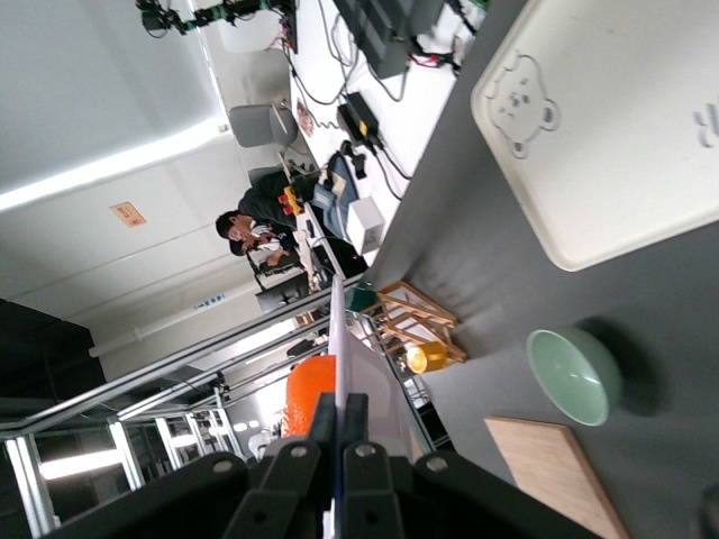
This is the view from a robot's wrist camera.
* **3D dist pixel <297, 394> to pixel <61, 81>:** 295.6 centimeters
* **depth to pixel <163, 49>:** 249.7 centimeters
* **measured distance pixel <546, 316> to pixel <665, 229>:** 25.8 centimeters
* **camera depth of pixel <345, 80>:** 102.2 centimeters
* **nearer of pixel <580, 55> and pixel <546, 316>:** pixel <580, 55>
